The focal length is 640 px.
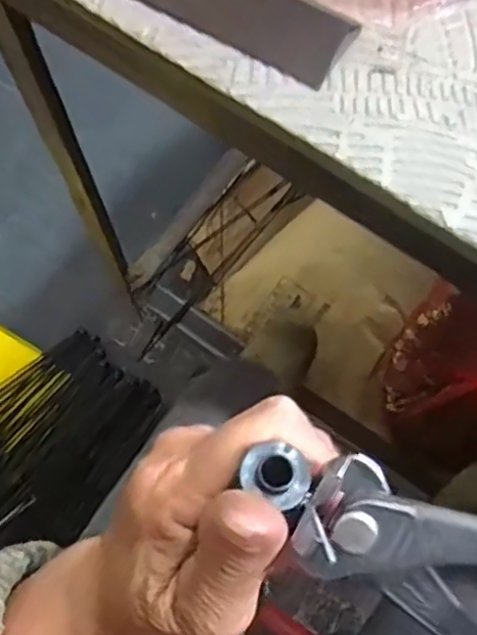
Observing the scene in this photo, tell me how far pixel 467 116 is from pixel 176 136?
0.915 m

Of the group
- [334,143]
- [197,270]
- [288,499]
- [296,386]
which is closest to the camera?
[288,499]

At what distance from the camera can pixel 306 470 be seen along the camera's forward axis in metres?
0.162

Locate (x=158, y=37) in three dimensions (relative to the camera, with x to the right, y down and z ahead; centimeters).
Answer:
(-4.3, -15.1, 35.0)

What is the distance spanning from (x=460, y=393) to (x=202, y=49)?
74.5 cm

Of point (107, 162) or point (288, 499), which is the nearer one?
point (288, 499)

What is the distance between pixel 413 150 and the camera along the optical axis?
0.334 metres

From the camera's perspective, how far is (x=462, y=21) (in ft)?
1.190

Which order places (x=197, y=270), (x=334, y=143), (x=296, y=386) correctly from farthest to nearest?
(x=197, y=270) → (x=296, y=386) → (x=334, y=143)

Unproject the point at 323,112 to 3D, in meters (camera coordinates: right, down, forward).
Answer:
(0.045, -0.108, 0.339)

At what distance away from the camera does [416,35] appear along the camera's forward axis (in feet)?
1.179

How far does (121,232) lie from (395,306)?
54.4 cm

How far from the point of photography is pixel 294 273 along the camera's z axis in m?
1.054

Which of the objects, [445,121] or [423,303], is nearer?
[445,121]

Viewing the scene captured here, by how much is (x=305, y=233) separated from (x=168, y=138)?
327 millimetres

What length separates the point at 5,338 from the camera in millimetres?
1106

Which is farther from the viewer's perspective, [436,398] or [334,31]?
[436,398]

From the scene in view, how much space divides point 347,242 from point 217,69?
734mm

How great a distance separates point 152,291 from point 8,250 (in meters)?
0.400

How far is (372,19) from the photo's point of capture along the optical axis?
36.0 centimetres

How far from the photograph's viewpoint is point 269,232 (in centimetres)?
111.8

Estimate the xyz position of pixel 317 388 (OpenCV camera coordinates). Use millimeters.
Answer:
(124, 111, 998)

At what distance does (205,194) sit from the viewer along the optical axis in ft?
3.619
